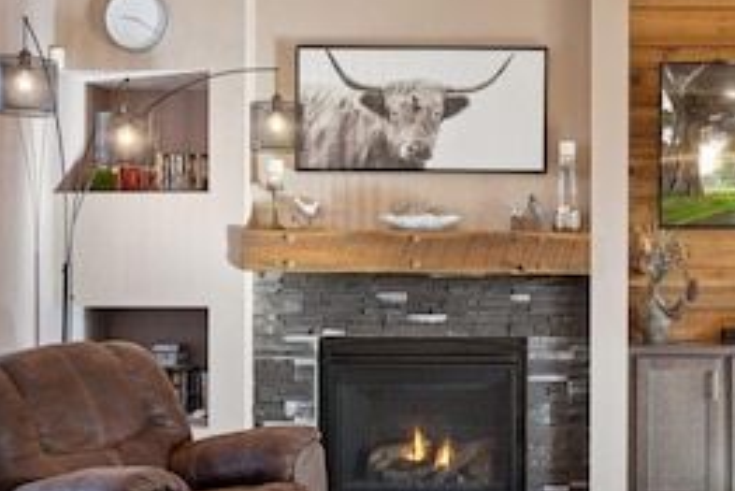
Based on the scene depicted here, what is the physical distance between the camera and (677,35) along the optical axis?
192 inches

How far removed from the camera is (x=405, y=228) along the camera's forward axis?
4.77 m

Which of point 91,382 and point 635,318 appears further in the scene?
point 635,318

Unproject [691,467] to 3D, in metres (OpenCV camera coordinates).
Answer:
(1.45, 1.00, 4.43)

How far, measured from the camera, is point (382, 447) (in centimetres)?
484

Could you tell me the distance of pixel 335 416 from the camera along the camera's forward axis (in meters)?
4.86

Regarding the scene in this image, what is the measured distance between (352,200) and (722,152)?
1.80m

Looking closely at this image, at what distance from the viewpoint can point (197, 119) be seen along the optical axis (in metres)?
5.18

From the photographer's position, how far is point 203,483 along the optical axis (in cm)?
390

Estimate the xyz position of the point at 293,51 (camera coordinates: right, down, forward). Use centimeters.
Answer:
(-33, -92, 504)

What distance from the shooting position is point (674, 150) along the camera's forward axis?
4783mm

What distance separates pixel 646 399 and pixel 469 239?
1.08 metres

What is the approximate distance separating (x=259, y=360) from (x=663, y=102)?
2.27 metres

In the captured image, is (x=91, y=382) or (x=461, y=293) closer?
(x=91, y=382)

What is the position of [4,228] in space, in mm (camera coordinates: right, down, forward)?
(-1486, -68, 4726)

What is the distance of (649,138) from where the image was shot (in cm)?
490

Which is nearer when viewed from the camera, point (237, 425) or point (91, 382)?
point (91, 382)

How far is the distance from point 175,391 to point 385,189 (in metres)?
1.31

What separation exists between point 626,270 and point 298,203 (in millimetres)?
1555

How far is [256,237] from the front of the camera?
4.82 metres

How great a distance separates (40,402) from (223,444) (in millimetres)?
629
